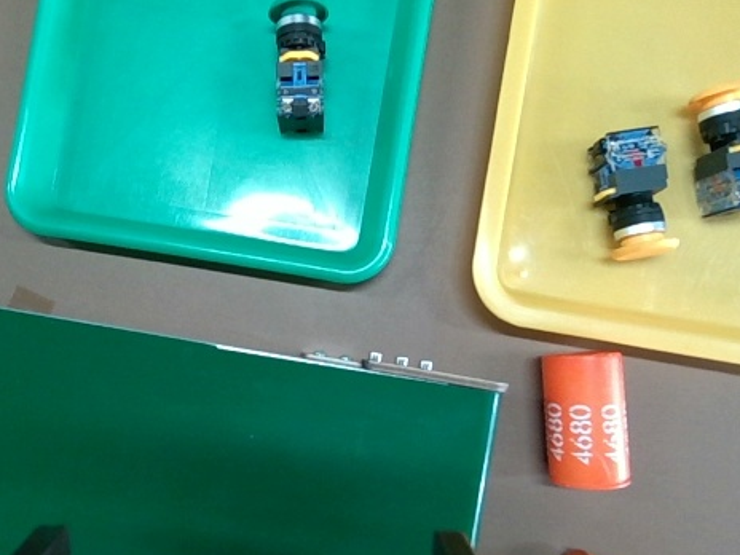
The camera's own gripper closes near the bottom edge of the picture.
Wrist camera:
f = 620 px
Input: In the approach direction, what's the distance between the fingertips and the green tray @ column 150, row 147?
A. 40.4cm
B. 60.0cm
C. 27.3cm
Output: C. 27.3cm
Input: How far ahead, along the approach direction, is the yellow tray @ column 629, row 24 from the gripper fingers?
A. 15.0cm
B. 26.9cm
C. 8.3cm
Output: B. 26.9cm
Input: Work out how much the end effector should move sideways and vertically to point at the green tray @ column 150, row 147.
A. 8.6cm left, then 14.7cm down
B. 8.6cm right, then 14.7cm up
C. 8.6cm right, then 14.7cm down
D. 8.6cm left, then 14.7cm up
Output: D. 8.6cm left, then 14.7cm up
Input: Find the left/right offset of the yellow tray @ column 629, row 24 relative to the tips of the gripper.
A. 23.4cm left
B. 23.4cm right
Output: B. 23.4cm right
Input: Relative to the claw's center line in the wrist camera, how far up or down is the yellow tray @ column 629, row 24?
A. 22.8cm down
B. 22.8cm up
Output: B. 22.8cm up
